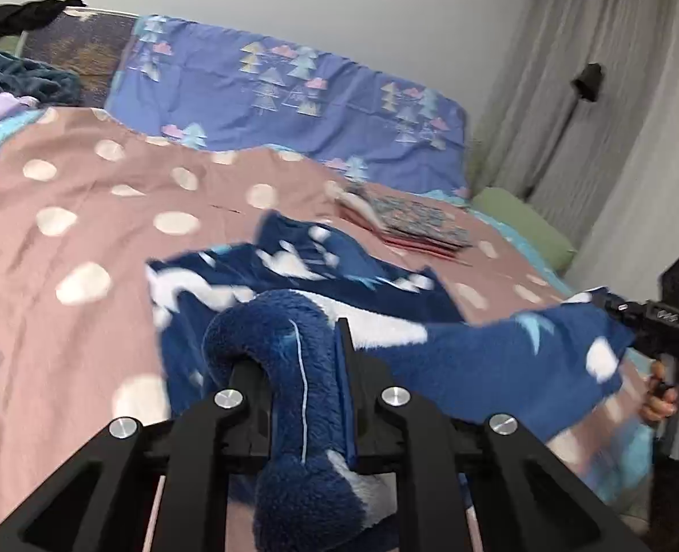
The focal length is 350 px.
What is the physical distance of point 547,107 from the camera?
1365 millimetres

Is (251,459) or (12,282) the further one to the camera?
(12,282)

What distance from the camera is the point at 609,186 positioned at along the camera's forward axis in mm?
1105

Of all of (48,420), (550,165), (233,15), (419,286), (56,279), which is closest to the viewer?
(48,420)

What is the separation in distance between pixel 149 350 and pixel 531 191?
168.8cm

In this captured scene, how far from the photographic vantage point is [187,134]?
99.7 cm

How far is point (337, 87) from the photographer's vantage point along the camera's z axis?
121.4cm

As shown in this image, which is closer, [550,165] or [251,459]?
[251,459]

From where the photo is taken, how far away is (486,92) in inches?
65.07

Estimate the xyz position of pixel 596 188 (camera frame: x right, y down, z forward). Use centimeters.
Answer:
(109.4, -33.2, 116.3)

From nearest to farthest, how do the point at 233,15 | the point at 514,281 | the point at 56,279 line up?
the point at 56,279, the point at 514,281, the point at 233,15

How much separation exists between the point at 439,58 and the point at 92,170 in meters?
1.586

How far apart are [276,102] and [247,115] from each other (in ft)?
0.387

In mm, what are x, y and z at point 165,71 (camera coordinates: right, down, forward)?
(-590, -690, 951)

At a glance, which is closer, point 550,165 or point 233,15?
point 233,15

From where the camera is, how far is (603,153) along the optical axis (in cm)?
111.5

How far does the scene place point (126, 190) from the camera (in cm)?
56.7

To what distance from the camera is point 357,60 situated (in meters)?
1.321

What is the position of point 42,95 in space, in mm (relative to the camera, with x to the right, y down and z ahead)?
(-883, -516, 662)

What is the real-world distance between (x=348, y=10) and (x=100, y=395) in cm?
157.0

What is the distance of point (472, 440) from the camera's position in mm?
74

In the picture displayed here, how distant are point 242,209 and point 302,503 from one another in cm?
78.3

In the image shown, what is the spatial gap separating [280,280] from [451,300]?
263 millimetres
